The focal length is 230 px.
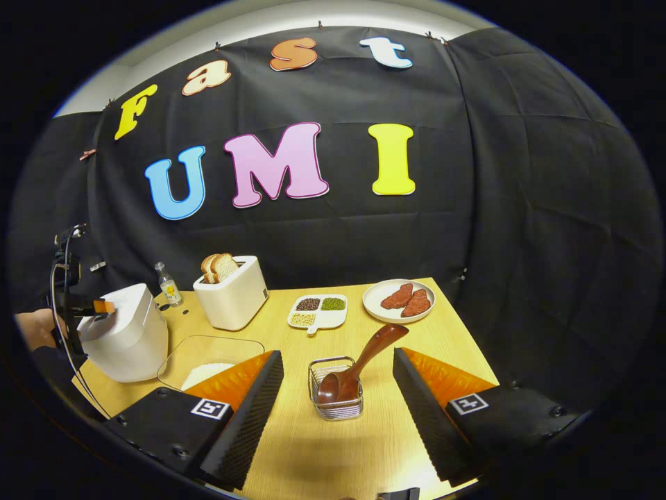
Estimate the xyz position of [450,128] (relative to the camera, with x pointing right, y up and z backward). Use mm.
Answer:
(465, 553, -668)

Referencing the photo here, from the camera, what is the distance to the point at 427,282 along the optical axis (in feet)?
2.126

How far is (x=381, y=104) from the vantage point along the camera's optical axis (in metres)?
0.637

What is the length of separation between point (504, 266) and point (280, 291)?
0.839m

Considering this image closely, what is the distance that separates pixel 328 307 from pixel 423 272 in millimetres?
472

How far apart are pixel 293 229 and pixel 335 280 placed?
0.269 metres

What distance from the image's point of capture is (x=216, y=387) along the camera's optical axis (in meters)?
0.080

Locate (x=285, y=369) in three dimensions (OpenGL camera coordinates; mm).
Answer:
(-98, -276, -385)

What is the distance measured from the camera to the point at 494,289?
700mm

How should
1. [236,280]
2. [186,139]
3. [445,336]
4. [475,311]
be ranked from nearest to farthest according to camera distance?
[445,336]
[236,280]
[186,139]
[475,311]

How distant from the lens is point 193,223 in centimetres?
73.9

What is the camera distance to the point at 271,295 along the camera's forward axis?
721 mm

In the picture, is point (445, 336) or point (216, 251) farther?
point (216, 251)

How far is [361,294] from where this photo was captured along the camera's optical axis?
0.649 meters

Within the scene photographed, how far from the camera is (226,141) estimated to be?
0.650 meters

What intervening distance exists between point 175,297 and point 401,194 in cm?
94.2

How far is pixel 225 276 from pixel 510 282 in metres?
0.957

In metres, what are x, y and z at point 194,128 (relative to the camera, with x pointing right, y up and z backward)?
(-0.542, 0.546, -0.613)

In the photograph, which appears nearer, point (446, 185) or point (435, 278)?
point (446, 185)

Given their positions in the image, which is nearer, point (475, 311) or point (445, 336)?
point (445, 336)

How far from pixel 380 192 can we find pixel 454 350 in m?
0.602

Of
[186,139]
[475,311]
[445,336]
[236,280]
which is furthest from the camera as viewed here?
[475,311]

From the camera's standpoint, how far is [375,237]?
2.602 ft
